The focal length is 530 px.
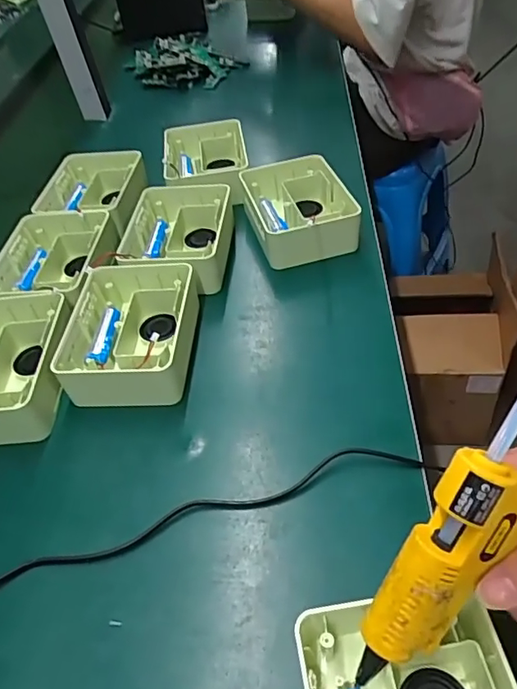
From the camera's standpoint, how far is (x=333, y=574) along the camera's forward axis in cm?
35.2

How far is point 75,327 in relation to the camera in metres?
0.495

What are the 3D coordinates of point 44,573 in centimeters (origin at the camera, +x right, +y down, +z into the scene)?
(-14.9, 16.0, 36.6)

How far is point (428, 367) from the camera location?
106.3 cm

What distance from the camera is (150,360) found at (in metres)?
0.458

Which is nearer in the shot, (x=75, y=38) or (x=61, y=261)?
(x=61, y=261)

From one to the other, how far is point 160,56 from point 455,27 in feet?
1.791

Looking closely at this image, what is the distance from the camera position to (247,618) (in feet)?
1.101

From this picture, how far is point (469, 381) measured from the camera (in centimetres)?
105.9

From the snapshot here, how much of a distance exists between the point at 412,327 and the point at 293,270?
0.590 m

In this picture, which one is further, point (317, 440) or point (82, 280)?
point (82, 280)

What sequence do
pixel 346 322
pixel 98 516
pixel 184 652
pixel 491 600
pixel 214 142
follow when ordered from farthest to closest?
pixel 214 142
pixel 346 322
pixel 98 516
pixel 184 652
pixel 491 600

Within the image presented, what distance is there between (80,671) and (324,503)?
19.1 centimetres

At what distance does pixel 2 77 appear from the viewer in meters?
1.229

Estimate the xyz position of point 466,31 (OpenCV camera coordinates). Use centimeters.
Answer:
(38.6, -57.9, 99.5)

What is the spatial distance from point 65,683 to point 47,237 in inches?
18.50

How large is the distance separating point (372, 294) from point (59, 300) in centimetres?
30.7

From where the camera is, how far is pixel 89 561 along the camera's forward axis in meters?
0.370

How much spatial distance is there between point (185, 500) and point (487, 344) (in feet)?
2.749

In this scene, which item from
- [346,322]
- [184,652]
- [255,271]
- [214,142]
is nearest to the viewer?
[184,652]

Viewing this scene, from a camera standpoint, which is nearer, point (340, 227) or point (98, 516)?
point (98, 516)

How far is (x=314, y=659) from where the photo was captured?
1.043 ft

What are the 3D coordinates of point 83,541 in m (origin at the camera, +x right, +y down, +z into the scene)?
(-0.127, 0.143, 0.383)
